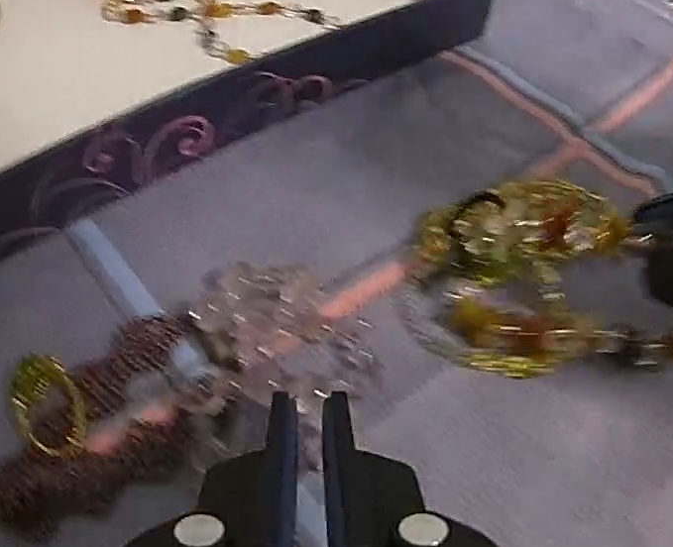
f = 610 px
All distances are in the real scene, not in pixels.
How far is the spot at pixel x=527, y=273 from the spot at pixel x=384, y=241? 4.4 cm.
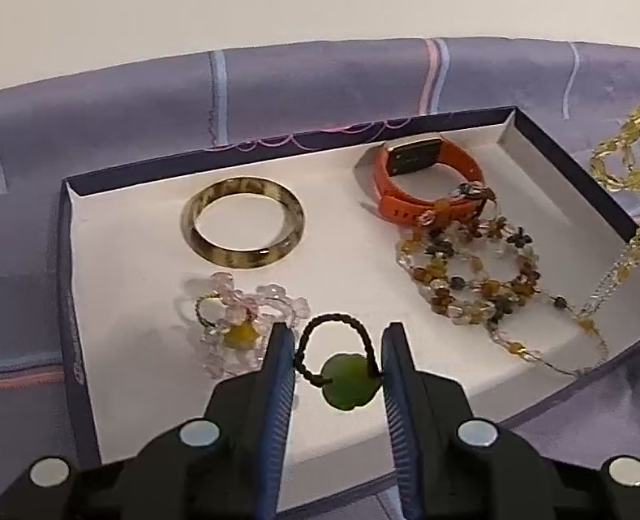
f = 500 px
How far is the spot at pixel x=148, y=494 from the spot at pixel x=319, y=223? 21.3 cm.
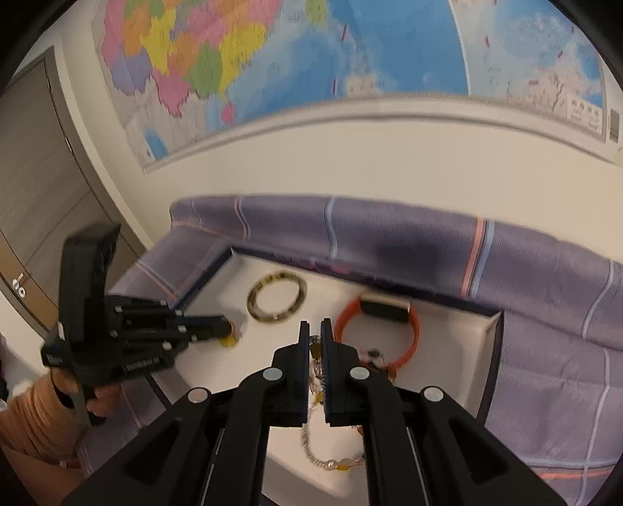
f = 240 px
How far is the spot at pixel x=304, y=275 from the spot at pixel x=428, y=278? 13.4 cm.
